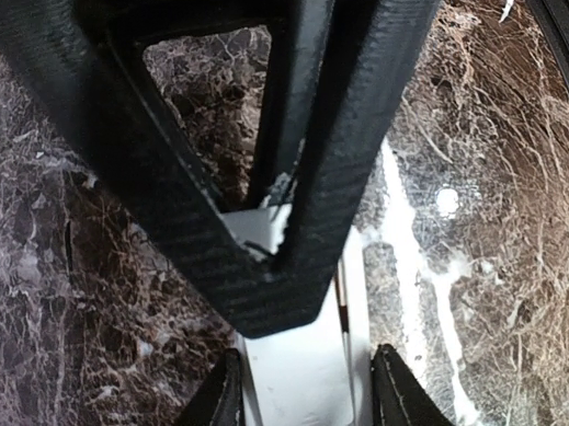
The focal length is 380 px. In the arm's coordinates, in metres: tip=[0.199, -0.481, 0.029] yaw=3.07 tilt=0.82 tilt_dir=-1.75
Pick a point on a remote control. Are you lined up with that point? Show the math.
Remote control: at (299, 371)
Spot straight below the gripper: (309, 363)
Error right in the picture: about -0.003 m
Error up in the picture: about -0.001 m
Picture right, in the arm's axes = (cos(yaw), sin(yaw)) = (cos(3.07), sin(3.07)) = (-0.997, 0.072)
Picture up, in the arm's axes = (-sin(yaw), cos(yaw)) = (-0.072, -0.997)
Move = error right * picture right + error up * picture up = -0.003 * (-0.997, 0.072) + (-0.001) * (-0.072, -0.997) = (0.003, 0.001) m
Goal = tip + move = (0.199, -0.481) + (0.003, 0.001) = (0.202, -0.480) m
Length of the move = sqrt(0.003^2 + 0.001^2) = 0.003 m
Lined up (within 0.02 m)? 0.003 < 0.02, so yes
